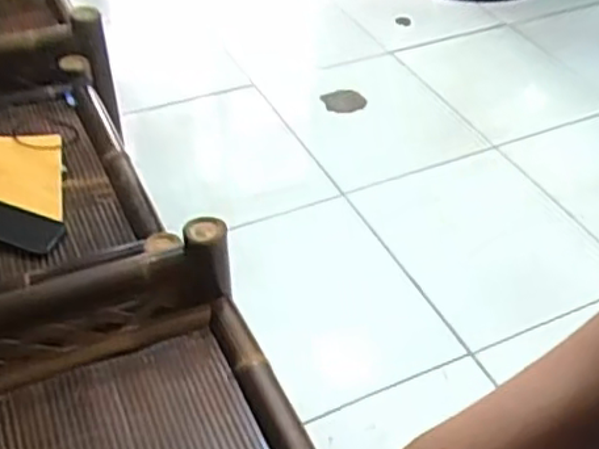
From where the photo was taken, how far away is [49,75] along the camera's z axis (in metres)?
1.587

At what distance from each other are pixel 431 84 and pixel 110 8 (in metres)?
1.074

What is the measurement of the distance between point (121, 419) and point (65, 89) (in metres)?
0.737

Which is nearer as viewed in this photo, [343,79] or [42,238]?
[42,238]

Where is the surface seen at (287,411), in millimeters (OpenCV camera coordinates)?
(-18, 278, 1173)

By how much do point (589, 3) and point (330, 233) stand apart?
1.290 meters

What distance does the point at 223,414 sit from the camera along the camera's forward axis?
1.175 meters

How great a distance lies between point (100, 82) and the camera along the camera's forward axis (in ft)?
5.554

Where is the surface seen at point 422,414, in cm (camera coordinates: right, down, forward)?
(24.5, 37.8, 155.7)

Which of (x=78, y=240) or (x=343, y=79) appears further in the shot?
(x=343, y=79)

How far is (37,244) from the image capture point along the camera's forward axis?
1.344m

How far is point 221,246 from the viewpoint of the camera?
125.0 cm

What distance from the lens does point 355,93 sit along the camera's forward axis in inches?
87.19

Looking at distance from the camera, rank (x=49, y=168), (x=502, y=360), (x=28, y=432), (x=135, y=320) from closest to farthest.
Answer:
(x=28, y=432), (x=135, y=320), (x=49, y=168), (x=502, y=360)

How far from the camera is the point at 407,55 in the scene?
2347 millimetres

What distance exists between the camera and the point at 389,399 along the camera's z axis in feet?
5.116

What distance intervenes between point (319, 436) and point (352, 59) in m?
1.201

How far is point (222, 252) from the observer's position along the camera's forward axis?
4.142ft

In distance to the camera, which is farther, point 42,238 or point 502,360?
point 502,360

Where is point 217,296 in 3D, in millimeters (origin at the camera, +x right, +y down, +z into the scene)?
(-137, 120, 1332)

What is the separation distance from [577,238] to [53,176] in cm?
125.5

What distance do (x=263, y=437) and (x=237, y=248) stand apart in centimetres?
78.7

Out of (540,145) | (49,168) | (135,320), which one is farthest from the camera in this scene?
(540,145)
